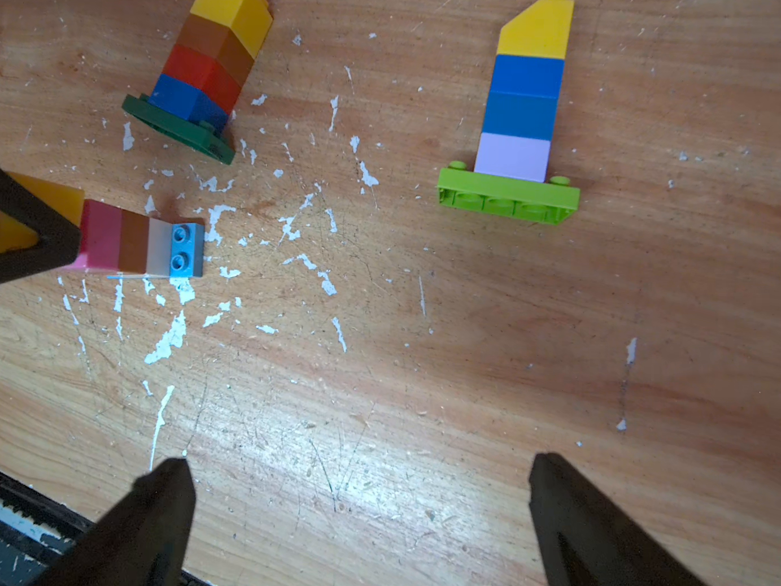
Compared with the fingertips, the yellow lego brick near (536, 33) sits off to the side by 8.5 cm right.
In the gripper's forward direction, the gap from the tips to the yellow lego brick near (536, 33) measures 15.2 cm.
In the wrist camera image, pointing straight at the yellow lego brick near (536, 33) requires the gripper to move up.
